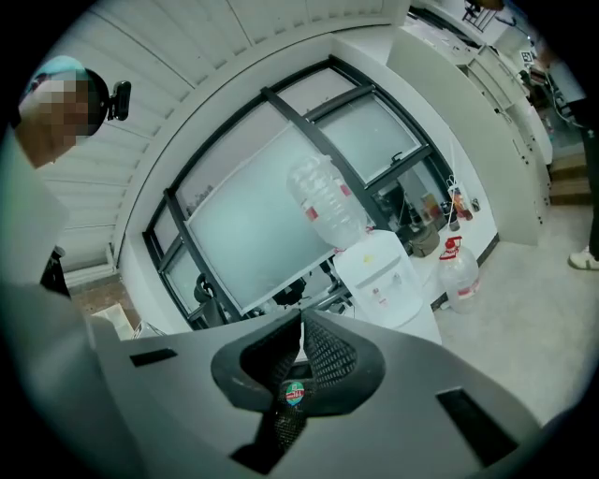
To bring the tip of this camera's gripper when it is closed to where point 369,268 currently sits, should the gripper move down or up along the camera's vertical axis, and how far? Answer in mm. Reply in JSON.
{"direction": "down", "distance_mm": 67}

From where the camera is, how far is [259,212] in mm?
1291

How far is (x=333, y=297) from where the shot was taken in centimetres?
121.6

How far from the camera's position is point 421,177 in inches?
45.71

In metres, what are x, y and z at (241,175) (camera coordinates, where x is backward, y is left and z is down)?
(-1.288, 0.602, -0.642)

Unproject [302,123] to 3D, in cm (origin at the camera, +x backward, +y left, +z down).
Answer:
(-106.8, -1.1, -104.4)

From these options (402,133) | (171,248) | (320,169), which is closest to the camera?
(320,169)

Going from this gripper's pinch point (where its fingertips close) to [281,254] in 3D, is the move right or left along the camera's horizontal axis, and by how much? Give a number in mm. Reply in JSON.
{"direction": "left", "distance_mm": 183}

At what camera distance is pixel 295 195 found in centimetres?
66.7

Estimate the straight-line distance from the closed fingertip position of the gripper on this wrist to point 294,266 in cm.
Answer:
120.3

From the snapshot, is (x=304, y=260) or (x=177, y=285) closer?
(x=304, y=260)

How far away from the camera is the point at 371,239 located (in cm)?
57.4

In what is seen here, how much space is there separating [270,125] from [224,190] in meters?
0.835

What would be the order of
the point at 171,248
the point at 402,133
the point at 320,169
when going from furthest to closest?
1. the point at 171,248
2. the point at 402,133
3. the point at 320,169

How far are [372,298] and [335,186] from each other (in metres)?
0.534

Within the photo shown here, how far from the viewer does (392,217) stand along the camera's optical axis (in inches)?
49.85

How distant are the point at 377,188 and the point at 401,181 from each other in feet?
1.583

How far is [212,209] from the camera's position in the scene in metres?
1.368

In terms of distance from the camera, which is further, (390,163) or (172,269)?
(172,269)

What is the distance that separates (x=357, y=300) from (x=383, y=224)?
0.772m

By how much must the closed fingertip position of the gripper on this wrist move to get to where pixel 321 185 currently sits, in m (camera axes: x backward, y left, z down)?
(-0.475, -0.093, -0.283)

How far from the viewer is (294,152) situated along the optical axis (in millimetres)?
1196

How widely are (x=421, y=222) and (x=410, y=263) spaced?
1.148m

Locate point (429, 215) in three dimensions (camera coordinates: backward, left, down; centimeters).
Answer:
(-124.6, -142.6, -26.2)

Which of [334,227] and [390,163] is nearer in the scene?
[334,227]

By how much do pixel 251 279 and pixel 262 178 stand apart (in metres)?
1.010

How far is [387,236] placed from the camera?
53.2 cm
